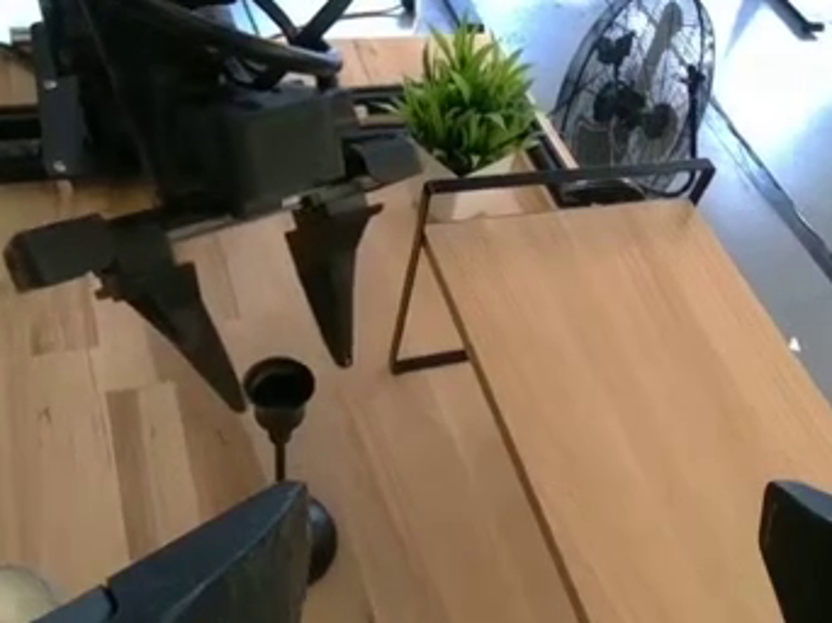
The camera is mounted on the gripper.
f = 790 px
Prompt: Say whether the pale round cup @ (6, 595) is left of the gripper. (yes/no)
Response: Yes.

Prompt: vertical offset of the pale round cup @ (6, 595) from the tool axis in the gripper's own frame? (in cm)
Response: Down: 20.4cm.

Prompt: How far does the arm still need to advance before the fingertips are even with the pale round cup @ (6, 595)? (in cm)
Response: 25.7cm.

